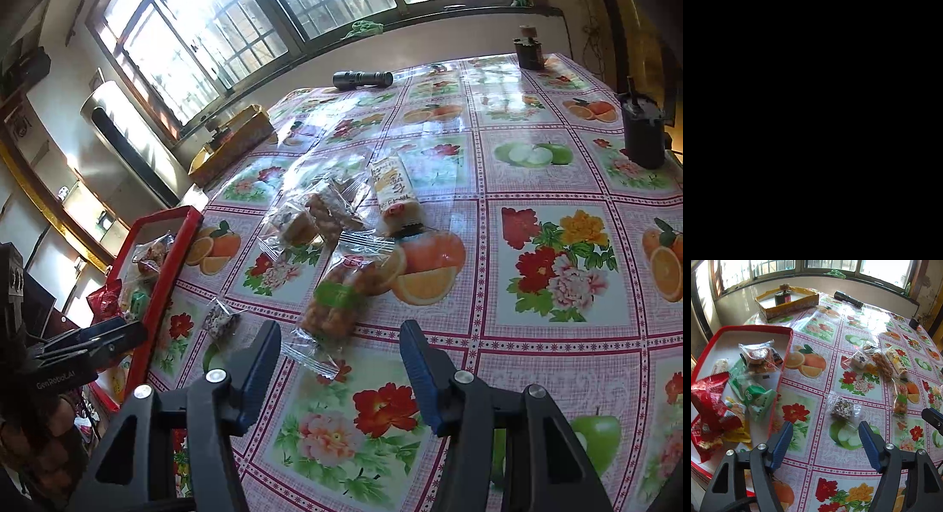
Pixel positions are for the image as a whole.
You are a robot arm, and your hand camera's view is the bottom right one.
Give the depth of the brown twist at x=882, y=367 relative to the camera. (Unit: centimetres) 22.6 cm
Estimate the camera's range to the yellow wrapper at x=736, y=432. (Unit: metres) 0.132 m
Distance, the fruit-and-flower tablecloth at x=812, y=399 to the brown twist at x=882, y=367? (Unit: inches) 6.4 in
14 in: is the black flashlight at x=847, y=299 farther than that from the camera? yep
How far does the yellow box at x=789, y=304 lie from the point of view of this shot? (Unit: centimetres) 28.6 cm
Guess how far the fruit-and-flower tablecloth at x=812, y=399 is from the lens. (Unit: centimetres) 19.7 cm
